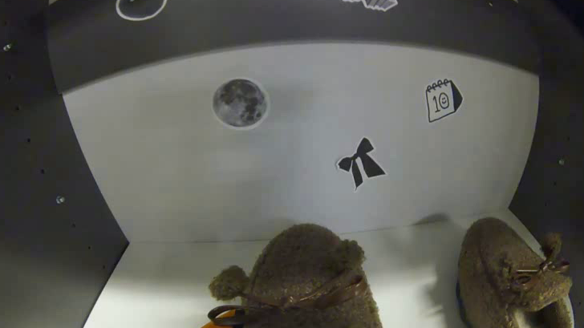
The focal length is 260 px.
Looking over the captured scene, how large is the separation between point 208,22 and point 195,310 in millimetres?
248

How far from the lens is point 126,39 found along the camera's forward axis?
141mm

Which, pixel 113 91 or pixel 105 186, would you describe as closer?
pixel 113 91

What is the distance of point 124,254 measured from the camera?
8.56 inches

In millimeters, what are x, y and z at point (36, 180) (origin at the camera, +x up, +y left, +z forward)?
(-8, 194, 123)

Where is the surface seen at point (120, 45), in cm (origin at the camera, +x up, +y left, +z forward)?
(10.8, 12.1, 14.2)

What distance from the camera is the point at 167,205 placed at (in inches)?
8.50

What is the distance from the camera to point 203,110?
17.8 centimetres

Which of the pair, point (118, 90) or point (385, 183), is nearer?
point (118, 90)

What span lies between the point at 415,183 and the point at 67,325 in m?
0.346

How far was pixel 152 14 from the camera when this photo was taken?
0.443 feet

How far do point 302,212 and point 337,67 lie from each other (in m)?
0.143

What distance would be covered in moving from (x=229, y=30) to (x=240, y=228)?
0.638 feet

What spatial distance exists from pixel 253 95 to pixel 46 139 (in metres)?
0.178

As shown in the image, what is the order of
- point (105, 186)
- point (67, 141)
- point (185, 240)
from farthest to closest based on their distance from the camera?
point (185, 240) > point (105, 186) > point (67, 141)

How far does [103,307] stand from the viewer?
14.8 cm

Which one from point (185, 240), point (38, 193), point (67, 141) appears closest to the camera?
point (38, 193)

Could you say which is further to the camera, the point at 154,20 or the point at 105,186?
the point at 105,186

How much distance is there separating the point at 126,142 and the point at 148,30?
0.352ft

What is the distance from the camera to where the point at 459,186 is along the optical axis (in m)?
0.231

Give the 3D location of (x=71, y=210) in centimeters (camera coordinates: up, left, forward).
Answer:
(-4.2, 19.2, 16.1)

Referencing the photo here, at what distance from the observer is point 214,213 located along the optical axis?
0.735ft

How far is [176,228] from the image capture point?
23.0 centimetres
